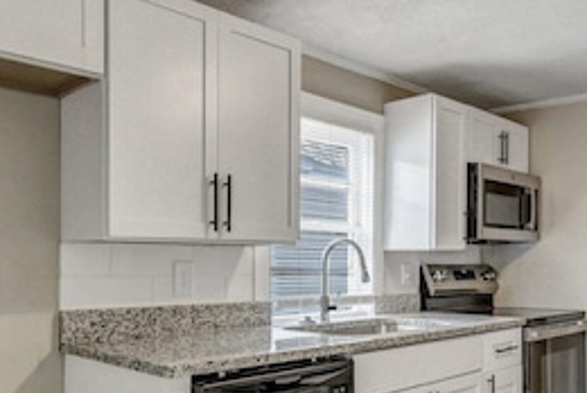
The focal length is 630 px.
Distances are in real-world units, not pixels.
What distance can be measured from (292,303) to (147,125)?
4.17 ft

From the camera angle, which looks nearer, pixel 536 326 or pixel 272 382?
pixel 272 382

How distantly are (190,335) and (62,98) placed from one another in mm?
938

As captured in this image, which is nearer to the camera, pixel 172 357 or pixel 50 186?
pixel 172 357

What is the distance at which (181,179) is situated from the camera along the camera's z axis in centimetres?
210

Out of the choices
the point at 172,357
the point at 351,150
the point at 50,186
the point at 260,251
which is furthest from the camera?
the point at 351,150

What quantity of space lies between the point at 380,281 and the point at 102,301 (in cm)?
166

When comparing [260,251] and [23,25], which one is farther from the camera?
[260,251]

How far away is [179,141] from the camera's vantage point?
6.91ft

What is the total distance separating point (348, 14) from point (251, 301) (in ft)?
4.16

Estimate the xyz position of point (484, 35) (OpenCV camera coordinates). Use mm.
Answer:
(872, -718, 2957)

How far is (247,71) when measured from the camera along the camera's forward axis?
2.32 meters

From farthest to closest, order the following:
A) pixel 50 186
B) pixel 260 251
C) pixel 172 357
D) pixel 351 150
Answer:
pixel 351 150
pixel 260 251
pixel 50 186
pixel 172 357

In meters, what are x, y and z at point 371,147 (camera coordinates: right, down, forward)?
(0.43, -0.25, 3.51)

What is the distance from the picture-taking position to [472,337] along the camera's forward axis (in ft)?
9.19

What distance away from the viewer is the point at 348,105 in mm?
3328

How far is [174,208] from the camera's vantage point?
2081 mm

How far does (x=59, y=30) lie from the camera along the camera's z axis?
1.87 m

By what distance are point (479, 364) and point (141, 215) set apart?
1.73 meters

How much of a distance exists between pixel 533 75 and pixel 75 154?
2.55 metres

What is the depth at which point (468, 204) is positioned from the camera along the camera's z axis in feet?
11.4

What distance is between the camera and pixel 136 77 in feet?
6.62

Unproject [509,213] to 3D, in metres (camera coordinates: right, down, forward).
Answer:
(1.28, 0.11, 3.73)
